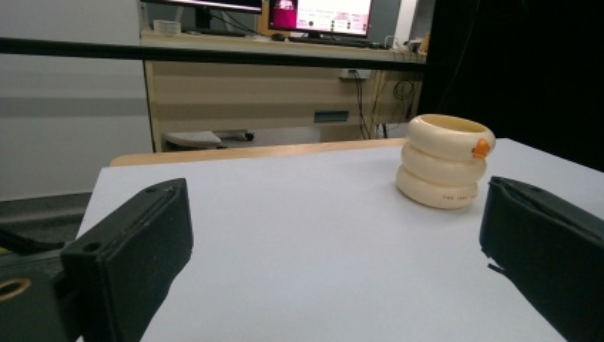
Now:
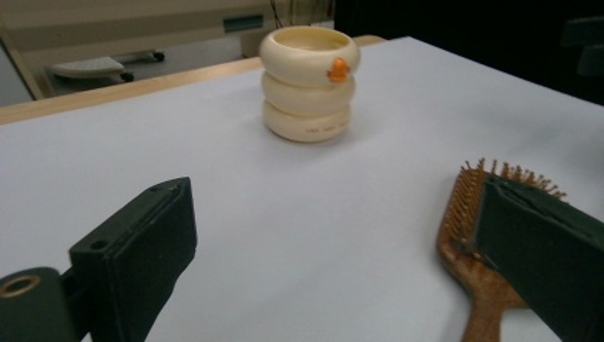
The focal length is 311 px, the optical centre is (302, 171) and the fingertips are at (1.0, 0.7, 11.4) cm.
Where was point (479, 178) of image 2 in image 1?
out of view
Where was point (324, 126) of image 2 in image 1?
[458, 195]
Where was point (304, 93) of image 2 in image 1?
[443, 164]
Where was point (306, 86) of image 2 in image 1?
[449, 158]
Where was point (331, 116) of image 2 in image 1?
[465, 187]
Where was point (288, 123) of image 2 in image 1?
[425, 188]
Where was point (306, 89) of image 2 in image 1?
[448, 160]
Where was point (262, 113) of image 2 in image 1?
[397, 179]
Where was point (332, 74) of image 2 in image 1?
[475, 151]
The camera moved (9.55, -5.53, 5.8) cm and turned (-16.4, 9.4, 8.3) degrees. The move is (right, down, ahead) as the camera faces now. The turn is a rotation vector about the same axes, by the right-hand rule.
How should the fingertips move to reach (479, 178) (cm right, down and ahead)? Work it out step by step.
In image 1: out of view, so can't triangulate
Depth by eye ≈ 26.5 cm
Right of the camera ≈ 15.2 cm
Down from the camera ≈ 0.7 cm
From the fingertips = (right, down, depth) - fingertips = (15.2, 0.7, 26.5) - (1.0, 0.7, 11.4) = (14.2, 0.0, 15.1) cm
Between the fingers? no
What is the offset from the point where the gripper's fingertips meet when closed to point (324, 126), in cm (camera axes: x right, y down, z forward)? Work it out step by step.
In image 1: (458, 195)
Lens distortion: small
Corrected for the turn = (458, 195) rotated by (16.4, -9.4, -8.3) degrees = (397, 88)
Parallax in x = 397 - 324 = 73 px
Pixels from centre = 397 - 302 = 95 px
Depth = (focal length · move right - pixels from centre · move ahead) / parallax = (311 · 9.55 - 95 · 5.8) / 73 = (2970.05 - 551) / 73 = 2419.05 / 73 = 33.1 cm
Right of the camera = (x - centre x) · depth / focal length = (324 - 302) · 33.1 / 311 = 2.3 cm
Down from the camera = (y - centre y) · depth / focal length = (126 - 171) · 33.1 / 311 = -4.8 cm
From the fingertips = (right, down, depth) - fingertips = (2.3, -4.8, 33.1) - (1.0, 0.7, 11.4) = (1.3, -5.5, 21.7) cm
Between the fingers? no
